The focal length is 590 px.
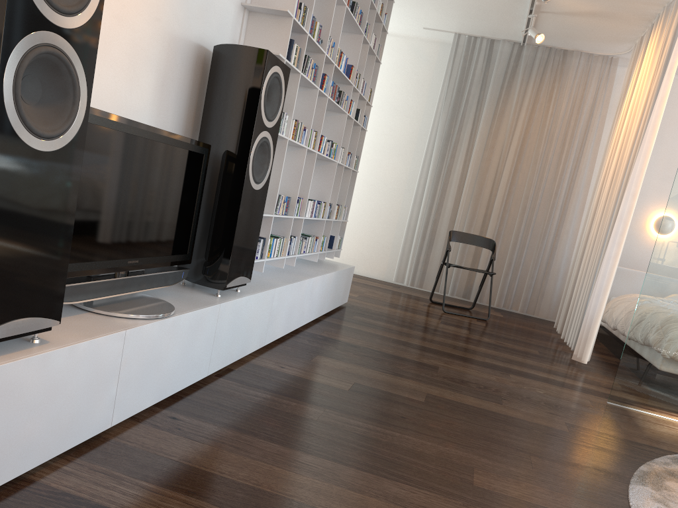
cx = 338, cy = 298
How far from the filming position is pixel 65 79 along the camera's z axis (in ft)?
4.27

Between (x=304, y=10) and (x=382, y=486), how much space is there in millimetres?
2244

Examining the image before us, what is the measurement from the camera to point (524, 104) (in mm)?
6087

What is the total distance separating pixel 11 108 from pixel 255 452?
1.17 metres

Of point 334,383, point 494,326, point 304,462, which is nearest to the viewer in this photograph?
point 304,462

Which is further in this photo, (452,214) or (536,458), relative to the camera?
(452,214)

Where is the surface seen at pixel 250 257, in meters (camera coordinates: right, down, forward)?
(-0.39, -0.18, 2.61)

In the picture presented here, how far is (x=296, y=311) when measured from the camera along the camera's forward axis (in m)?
3.44

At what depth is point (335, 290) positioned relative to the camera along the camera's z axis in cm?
430

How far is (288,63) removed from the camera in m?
2.75

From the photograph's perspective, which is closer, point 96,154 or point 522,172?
point 96,154

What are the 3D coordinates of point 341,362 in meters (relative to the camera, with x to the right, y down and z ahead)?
(0.01, 0.34, 3.09)

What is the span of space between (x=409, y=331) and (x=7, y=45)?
344cm

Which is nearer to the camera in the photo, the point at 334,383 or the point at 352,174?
the point at 334,383

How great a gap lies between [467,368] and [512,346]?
3.92ft

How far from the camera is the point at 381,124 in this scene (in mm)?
6808

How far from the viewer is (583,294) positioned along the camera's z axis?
188 inches

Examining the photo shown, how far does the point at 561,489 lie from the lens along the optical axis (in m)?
2.07

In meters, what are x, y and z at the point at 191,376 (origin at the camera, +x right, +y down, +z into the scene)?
(-0.56, 0.30, 2.22)

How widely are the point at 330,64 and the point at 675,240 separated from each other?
7.20 feet

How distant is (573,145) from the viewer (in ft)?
19.8

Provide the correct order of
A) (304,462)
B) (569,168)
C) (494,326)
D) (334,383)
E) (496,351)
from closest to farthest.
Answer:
(304,462), (334,383), (496,351), (494,326), (569,168)

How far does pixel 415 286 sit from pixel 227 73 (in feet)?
14.8
